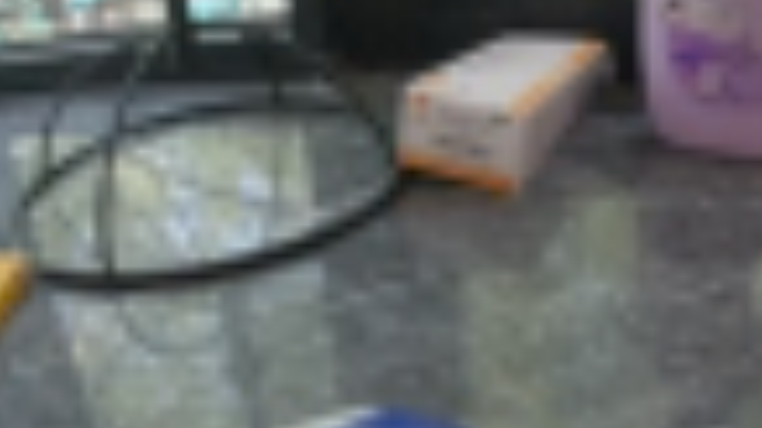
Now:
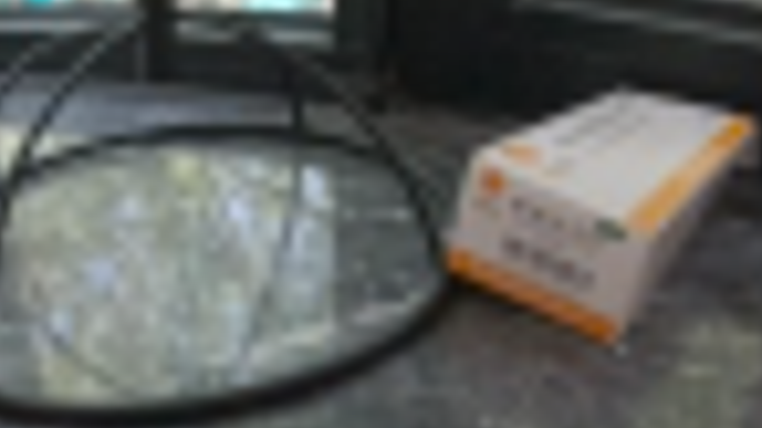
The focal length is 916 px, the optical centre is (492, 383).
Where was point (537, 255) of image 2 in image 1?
[456, 143]
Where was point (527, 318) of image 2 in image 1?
[455, 188]
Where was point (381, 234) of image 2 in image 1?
[349, 155]
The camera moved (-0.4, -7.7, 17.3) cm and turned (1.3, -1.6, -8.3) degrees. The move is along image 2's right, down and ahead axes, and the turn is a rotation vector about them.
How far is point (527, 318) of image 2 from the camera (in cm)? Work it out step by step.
Match in image 1: (455, 188)
Lens distortion: small
Without the rotation = (455, 188) rotated by (-1.3, 1.6, 8.3) degrees = (508, 208)
Shift in y = 208 − 318 = -110 px
Pixels from centre = 208 − 383 = -175 px
Depth = (focal length × move down − pixels from centre × move ahead) ÷ shift = (916 × (-7.7) − (-175) × 17.3) ÷ (-110) = (-7053.2 − (-3027.5)) ÷ (-110) = -4025.7 ÷ (-110) = 36.6 cm
